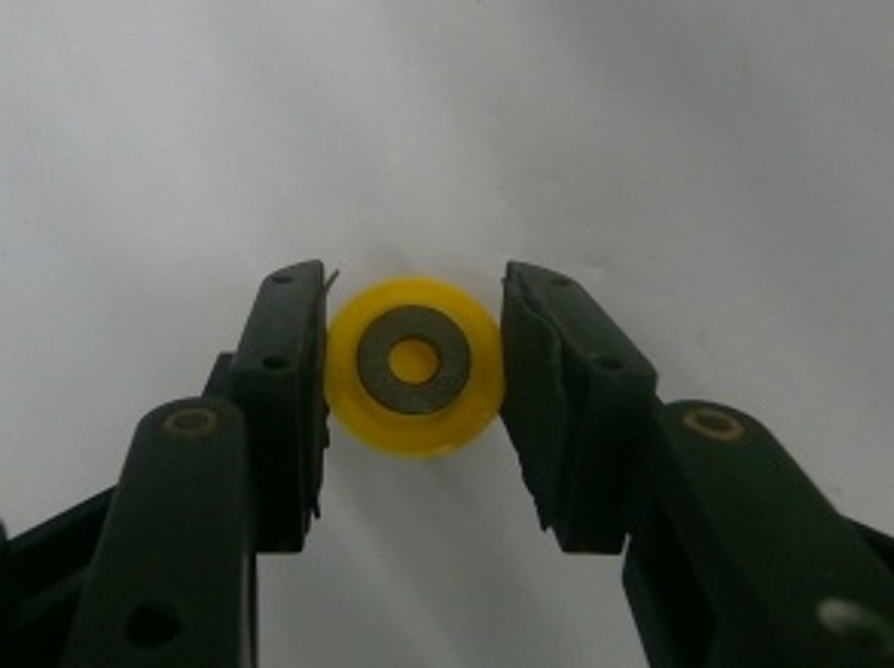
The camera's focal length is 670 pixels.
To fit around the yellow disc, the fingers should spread 2.3 cm.
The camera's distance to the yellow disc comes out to 8.8 cm.
